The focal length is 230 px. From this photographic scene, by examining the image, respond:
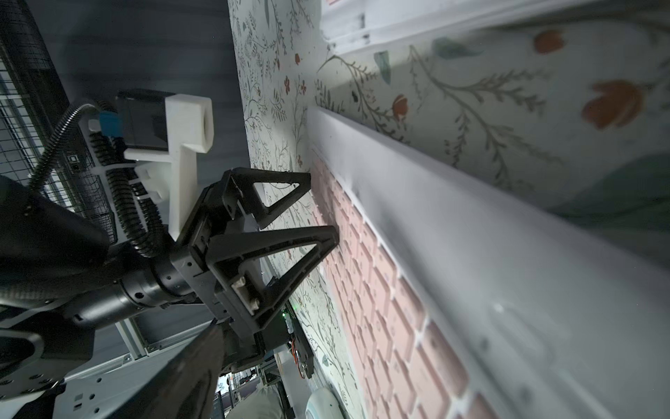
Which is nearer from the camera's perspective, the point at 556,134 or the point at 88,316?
the point at 556,134

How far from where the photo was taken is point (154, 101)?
132 millimetres

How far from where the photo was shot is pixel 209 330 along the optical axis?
0.295 feet

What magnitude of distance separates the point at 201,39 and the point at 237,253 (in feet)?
1.775

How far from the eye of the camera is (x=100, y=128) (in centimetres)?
14.1

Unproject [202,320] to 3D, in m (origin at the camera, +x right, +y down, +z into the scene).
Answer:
(-0.378, 0.332, 0.728)

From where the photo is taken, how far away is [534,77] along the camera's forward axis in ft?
0.245

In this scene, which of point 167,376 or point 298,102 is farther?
point 298,102

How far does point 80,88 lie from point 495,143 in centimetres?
64.8

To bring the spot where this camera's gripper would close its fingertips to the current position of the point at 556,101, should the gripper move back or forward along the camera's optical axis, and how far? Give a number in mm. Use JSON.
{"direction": "back", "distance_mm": 24}

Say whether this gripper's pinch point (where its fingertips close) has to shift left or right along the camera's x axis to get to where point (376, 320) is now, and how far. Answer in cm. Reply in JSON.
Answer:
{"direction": "right", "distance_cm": 2.9}

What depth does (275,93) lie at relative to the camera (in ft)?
0.968

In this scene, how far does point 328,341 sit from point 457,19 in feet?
1.077

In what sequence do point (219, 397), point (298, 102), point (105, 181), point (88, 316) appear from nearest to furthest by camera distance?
point (105, 181), point (88, 316), point (298, 102), point (219, 397)

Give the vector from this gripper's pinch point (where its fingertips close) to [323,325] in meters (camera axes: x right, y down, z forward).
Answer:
(-0.002, 0.098, 0.218)

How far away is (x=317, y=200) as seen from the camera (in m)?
0.231

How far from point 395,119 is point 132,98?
145 mm

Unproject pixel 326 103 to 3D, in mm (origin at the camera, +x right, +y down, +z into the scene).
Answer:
(2, -77, 191)

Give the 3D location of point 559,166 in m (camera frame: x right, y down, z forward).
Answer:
(0.074, -0.011, 0.074)

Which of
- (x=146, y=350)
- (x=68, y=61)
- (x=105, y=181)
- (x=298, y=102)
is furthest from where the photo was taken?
(x=146, y=350)

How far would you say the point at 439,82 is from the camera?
0.103 meters

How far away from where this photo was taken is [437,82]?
0.104 m

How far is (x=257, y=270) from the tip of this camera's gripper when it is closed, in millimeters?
71

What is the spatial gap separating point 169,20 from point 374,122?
1.767ft

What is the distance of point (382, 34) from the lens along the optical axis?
0.092 meters

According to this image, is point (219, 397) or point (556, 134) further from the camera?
point (219, 397)

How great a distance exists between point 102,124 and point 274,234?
11.9 cm
